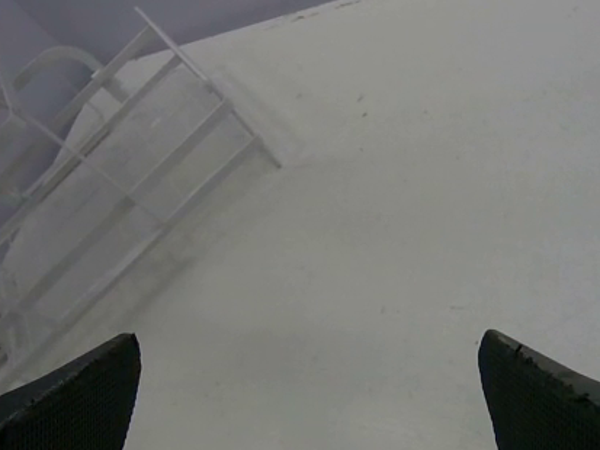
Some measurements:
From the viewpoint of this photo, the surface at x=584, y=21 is 51.3 centimeters away.
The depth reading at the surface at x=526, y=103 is 49.8 centimeters.
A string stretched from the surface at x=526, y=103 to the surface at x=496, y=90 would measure 3.5 centimeters.
